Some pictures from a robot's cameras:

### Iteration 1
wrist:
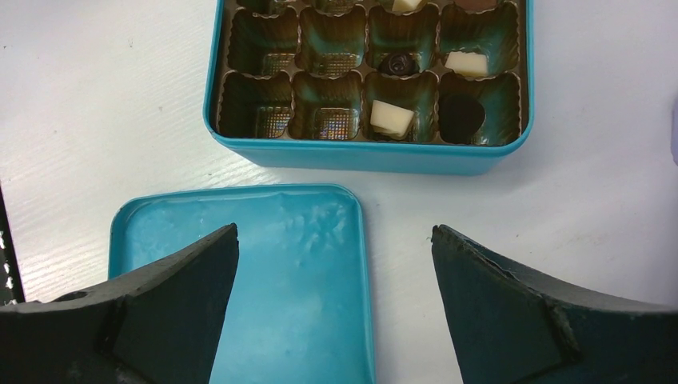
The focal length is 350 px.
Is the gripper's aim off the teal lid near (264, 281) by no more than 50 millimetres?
no

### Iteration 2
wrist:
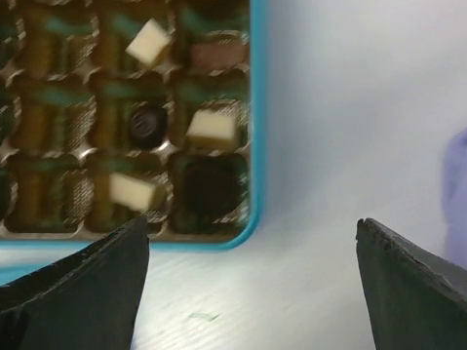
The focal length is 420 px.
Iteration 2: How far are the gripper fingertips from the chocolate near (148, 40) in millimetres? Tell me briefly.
Around 136 millimetres, I'd say.

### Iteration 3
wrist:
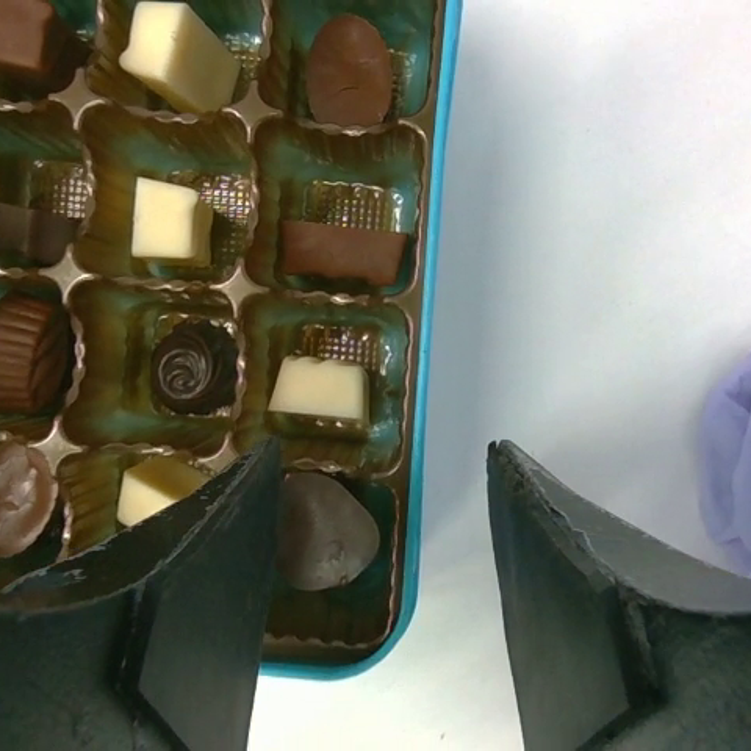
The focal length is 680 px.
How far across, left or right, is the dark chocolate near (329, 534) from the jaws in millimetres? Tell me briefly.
Estimate: 15 millimetres to the left.
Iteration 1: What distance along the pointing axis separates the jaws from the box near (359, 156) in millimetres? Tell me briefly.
Close to 61 millimetres.
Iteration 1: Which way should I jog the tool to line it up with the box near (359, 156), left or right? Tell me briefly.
I'm going with right.
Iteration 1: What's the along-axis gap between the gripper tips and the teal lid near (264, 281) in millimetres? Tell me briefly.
22 millimetres along the approach axis.
